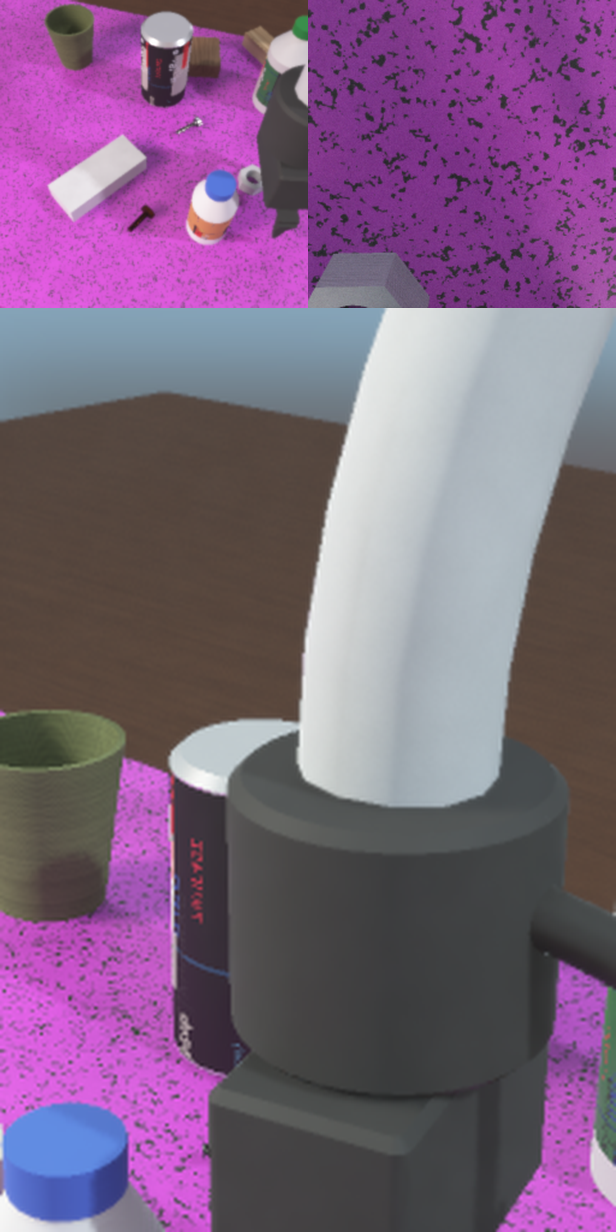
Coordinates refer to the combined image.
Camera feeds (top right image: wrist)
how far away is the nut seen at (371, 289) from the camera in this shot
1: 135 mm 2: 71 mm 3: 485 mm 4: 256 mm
1
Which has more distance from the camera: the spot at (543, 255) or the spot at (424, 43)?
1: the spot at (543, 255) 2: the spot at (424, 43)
1
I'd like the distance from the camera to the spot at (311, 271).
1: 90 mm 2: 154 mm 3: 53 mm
2
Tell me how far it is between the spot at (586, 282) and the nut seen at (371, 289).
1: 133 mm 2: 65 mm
2
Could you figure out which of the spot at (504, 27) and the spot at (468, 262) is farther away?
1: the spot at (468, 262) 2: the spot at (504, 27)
1
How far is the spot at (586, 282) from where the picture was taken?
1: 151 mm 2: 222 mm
1
